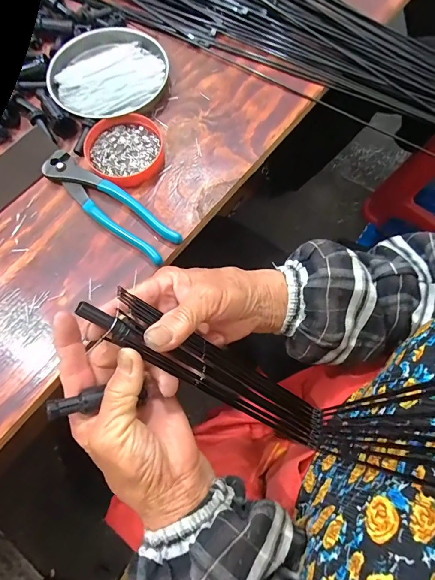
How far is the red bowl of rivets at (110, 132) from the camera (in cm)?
35.9
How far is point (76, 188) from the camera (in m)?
0.33
